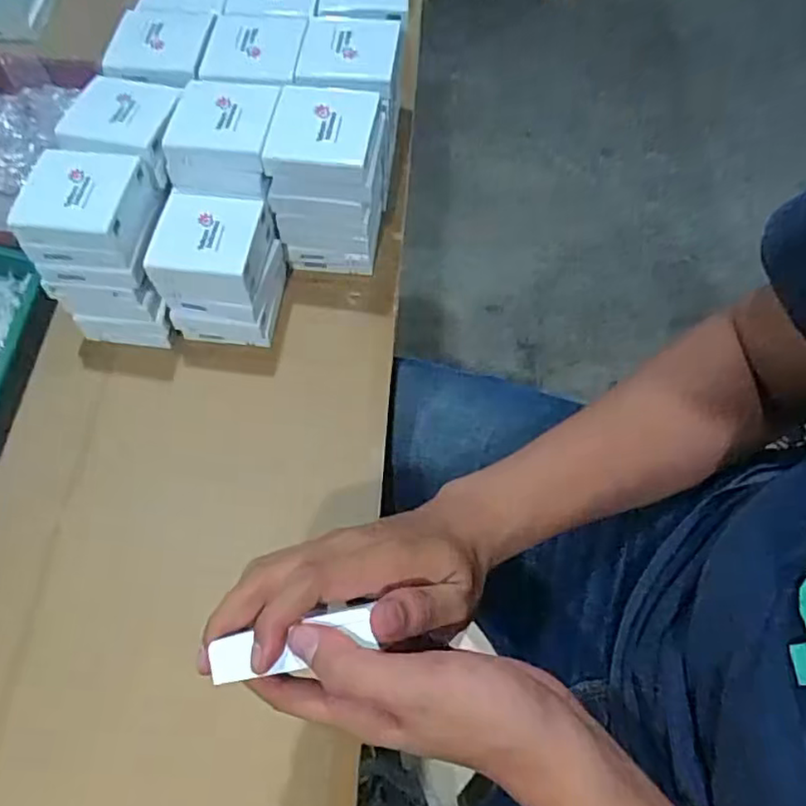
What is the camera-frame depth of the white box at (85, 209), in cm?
51.3
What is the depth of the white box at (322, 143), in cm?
53.7
